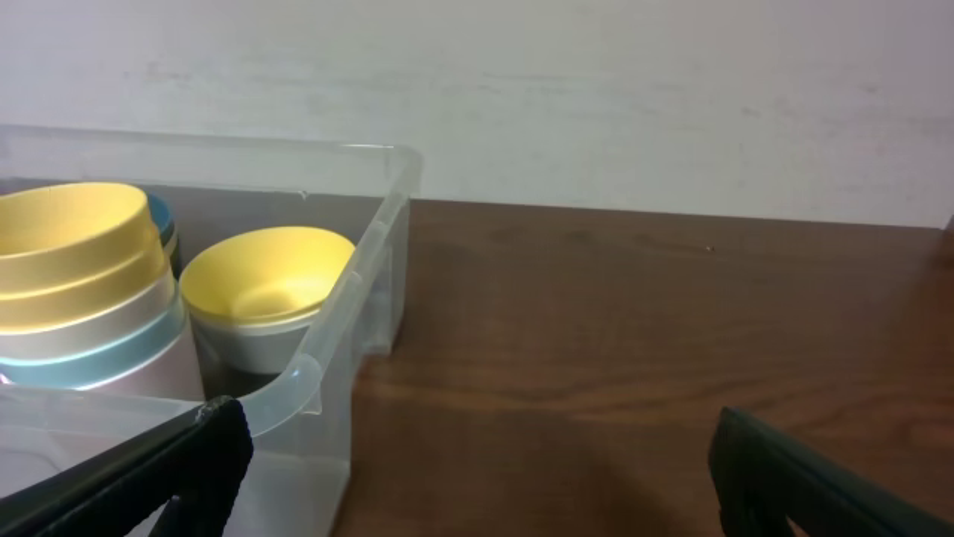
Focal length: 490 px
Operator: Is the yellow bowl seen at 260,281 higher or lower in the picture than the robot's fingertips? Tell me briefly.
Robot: The yellow bowl seen at 260,281 is higher in the picture.
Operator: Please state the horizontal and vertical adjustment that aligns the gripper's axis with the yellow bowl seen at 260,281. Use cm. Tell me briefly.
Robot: It's 16.5 cm left and 9.3 cm down.
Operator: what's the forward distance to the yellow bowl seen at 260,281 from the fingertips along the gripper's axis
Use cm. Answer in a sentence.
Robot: The forward offset of the yellow bowl seen at 260,281 from the gripper's fingertips along the gripper's axis is 25.9 cm.
